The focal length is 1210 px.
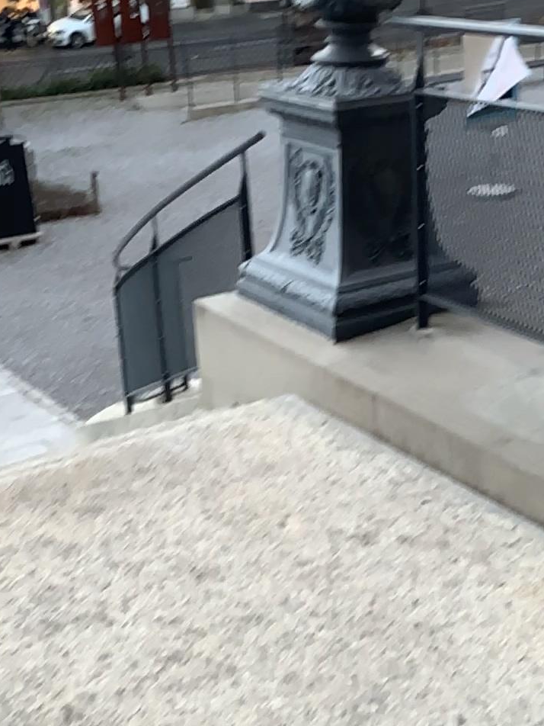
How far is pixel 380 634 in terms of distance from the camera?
2645 millimetres

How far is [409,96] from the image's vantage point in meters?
3.95

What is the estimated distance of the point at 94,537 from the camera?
3.18 m

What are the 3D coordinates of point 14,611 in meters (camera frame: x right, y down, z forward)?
(-0.59, 0.57, 2.87)

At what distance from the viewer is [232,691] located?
8.21 feet

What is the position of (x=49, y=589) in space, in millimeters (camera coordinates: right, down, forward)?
(-527, 535, 2952)

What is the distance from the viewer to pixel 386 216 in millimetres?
4082

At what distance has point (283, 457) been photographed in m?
3.53

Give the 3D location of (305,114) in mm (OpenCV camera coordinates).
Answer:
(115, -833, 4051)

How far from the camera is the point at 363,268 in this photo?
409 centimetres

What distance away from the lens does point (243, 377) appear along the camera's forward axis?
430 cm

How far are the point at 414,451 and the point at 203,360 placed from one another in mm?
1283

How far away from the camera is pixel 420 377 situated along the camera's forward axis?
361 centimetres
